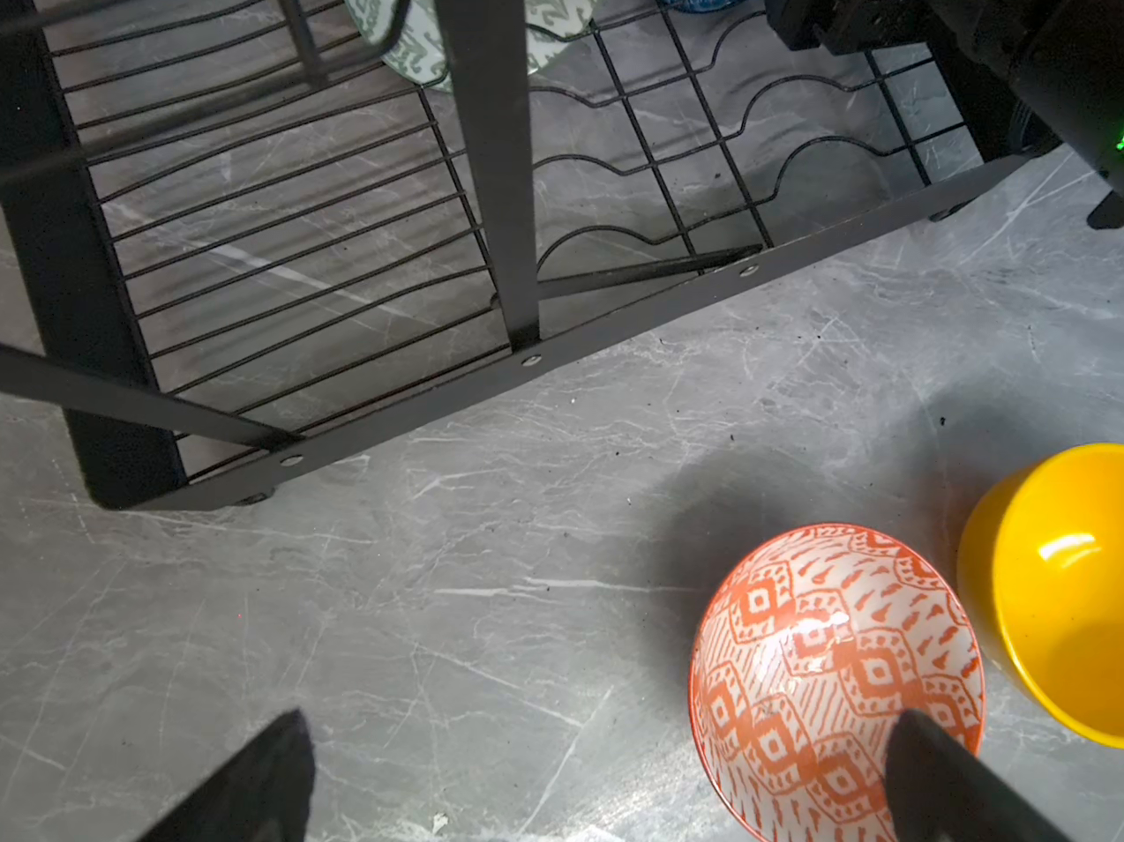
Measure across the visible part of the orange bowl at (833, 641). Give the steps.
Real size ≈ 11.6 cm
Opposite edges: (735, 816), (928, 563)
Size in pixels = √((928 - 735)² + (816 - 563)²) = 318 px
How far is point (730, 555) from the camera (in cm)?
28.4
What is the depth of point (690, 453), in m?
0.29
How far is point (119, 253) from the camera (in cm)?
27.7
